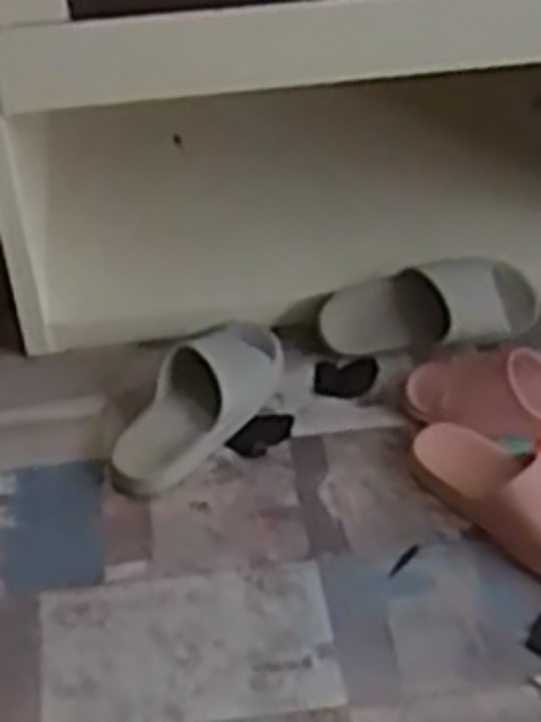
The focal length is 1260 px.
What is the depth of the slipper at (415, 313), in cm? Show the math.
Opposite edges: (316, 319), (538, 295)
Real size across the line of sight: about 25.6 cm
Size in pixels = sqrt((538 - 316)^2 + (319 - 295)^2) = 223 px
Depth = focal length * real size / size in pixels = 1260 * 25.6 / 223 = 144.6 cm
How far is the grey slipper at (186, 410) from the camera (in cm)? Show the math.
Opposite edges: (112, 480), (274, 334)
Real size across the line of sight: about 24.1 cm
Size in pixels = sqrt((274 - 112)^2 + (480 - 334)^2) = 218 px
Depth = focal length * real size / size in pixels = 1260 * 24.1 / 218 = 139.3 cm
